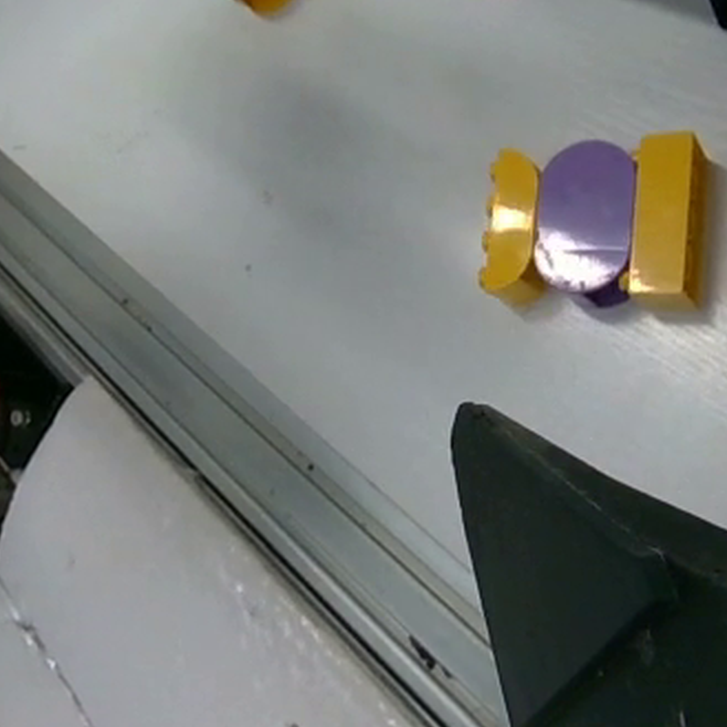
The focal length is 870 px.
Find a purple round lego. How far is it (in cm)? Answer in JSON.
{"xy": [586, 182], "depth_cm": 34.4}
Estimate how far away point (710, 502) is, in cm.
32.3
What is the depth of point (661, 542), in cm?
8.6
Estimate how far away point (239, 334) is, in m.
0.48
